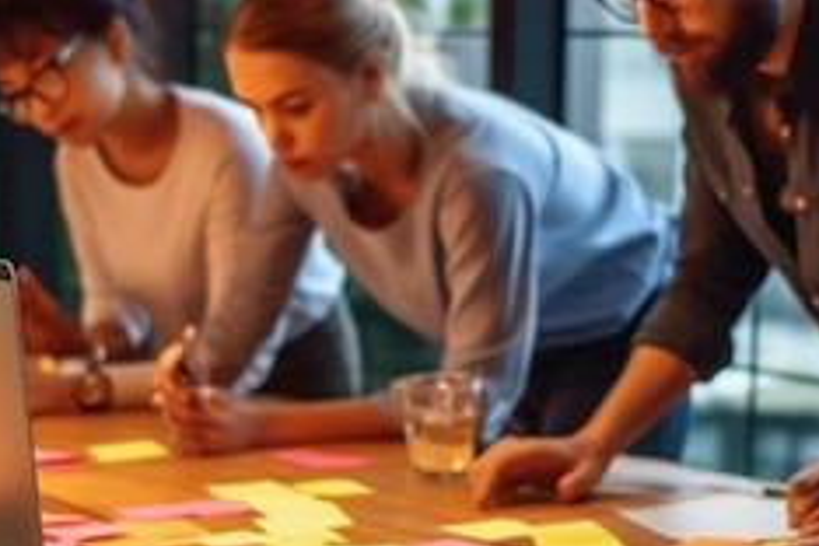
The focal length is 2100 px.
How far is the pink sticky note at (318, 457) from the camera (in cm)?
262.3
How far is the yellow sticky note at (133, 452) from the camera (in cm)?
269.5
